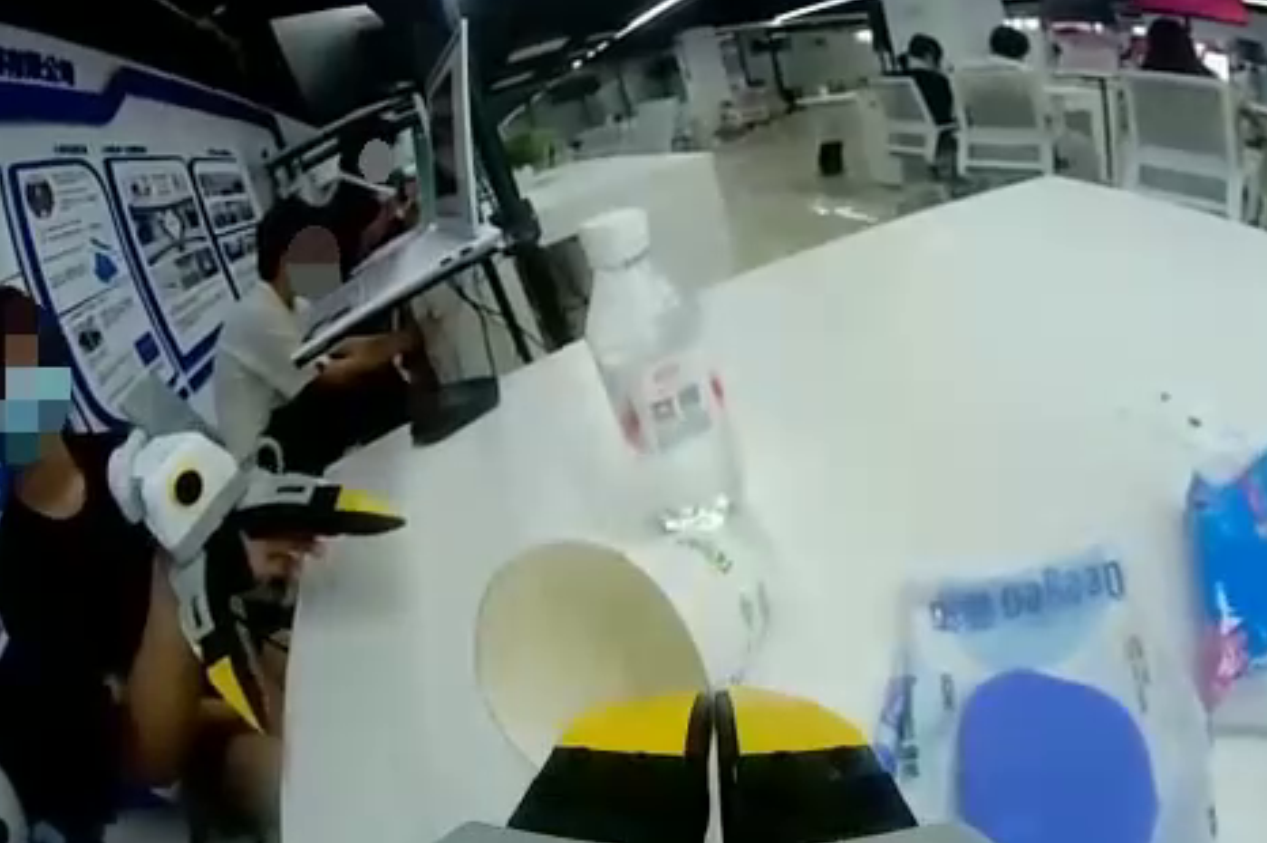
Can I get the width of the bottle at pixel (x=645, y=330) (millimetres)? 49 millimetres
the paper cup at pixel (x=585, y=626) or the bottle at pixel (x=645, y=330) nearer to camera The paper cup
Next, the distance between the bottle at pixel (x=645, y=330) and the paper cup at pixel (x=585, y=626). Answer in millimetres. 155 millimetres
